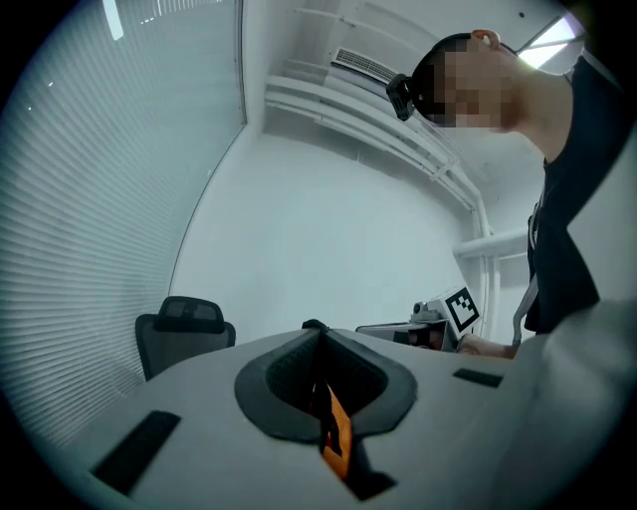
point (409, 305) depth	1.34 m
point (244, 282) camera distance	1.01 m
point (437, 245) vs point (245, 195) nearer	point (245, 195)
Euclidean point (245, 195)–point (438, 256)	2.22 m
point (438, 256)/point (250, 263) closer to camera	point (250, 263)
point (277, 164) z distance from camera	1.27 m
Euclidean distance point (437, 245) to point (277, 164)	2.07 m
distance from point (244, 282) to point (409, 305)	1.52 m
